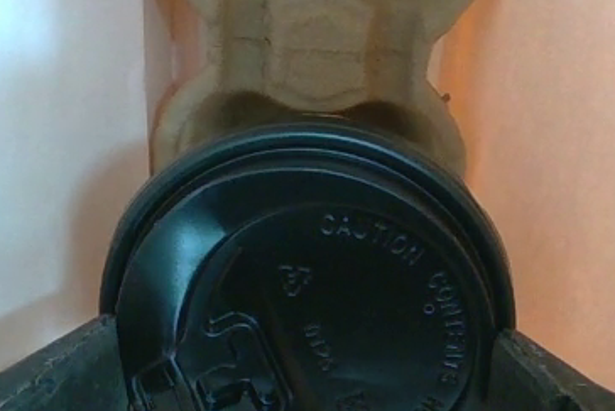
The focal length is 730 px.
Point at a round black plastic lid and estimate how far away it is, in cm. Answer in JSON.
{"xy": [304, 295], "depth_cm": 13.6}
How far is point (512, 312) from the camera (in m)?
0.14
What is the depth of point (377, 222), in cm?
13.1
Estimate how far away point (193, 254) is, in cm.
13.5
